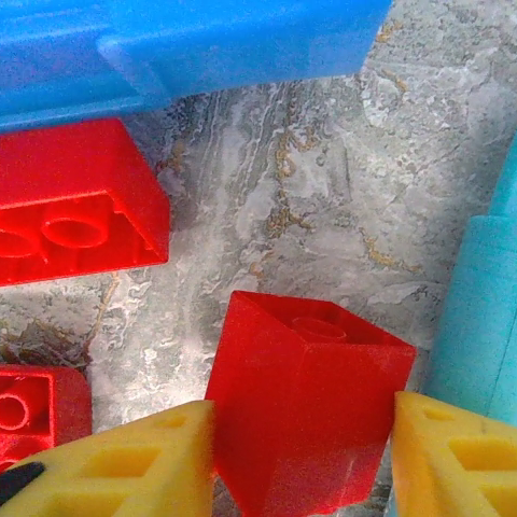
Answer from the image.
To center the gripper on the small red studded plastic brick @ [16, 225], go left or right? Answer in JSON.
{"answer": "left"}

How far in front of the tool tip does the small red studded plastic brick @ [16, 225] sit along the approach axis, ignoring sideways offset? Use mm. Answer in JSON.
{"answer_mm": 16}

